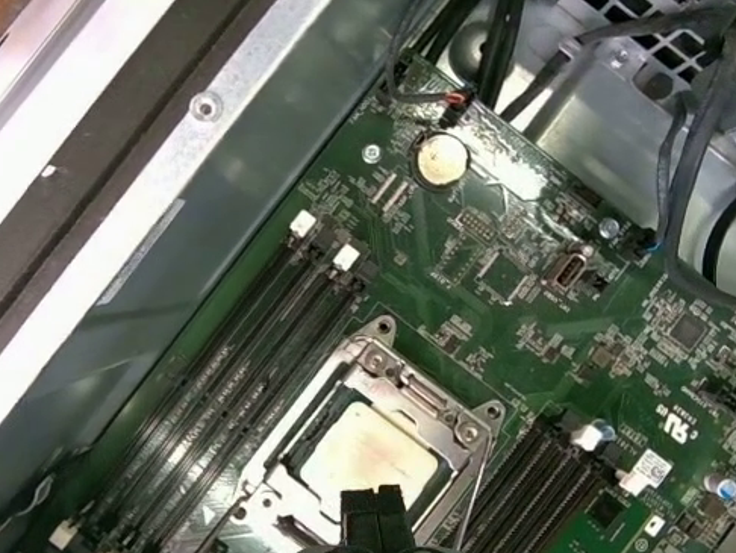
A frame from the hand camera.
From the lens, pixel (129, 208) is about 0.09m away.
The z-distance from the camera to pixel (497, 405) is 0.24m.
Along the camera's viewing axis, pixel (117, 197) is 0.09m out.
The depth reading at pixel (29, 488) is 0.20m.
